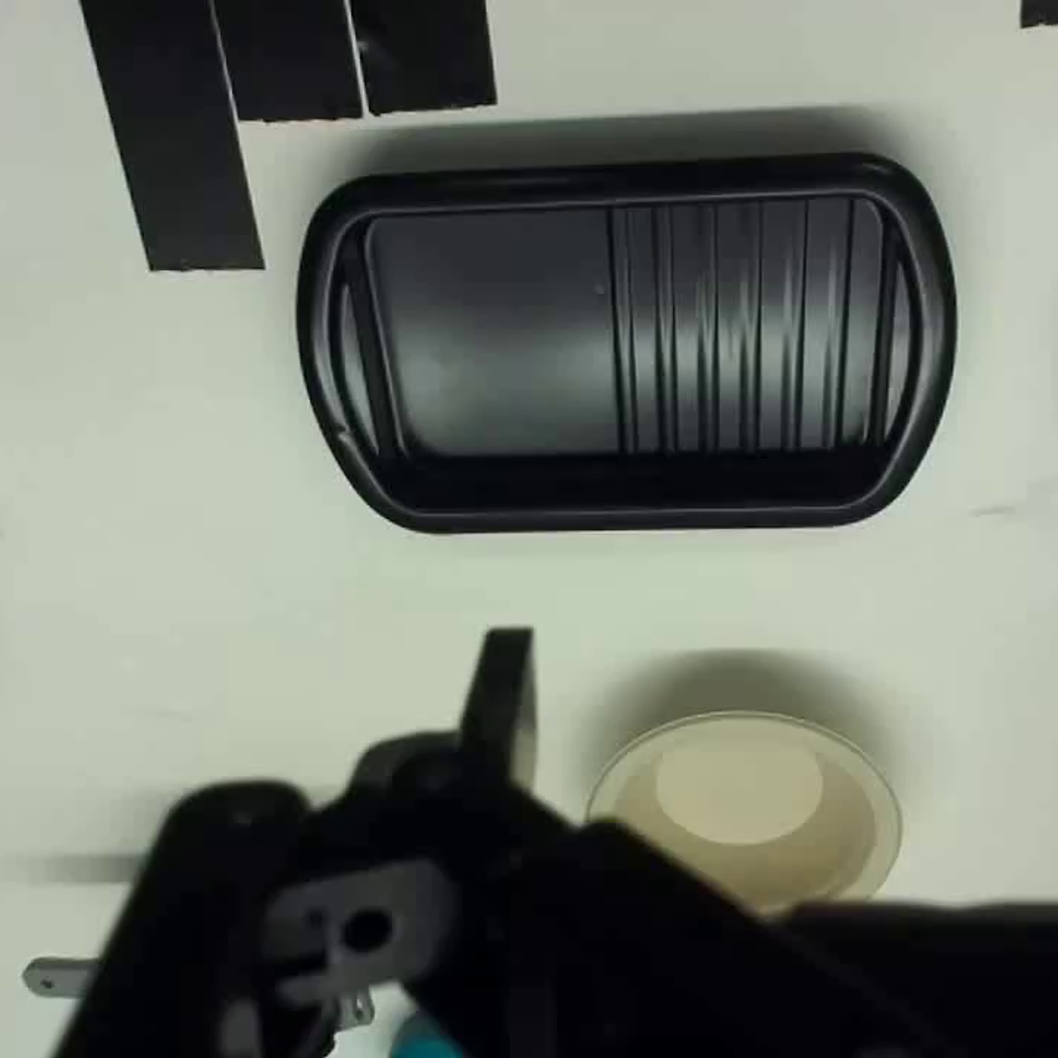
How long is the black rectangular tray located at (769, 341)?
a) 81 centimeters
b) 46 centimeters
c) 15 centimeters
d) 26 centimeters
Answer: d)
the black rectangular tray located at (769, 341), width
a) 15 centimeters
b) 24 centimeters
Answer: a)
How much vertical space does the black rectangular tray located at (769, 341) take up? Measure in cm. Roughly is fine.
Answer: 3 centimeters
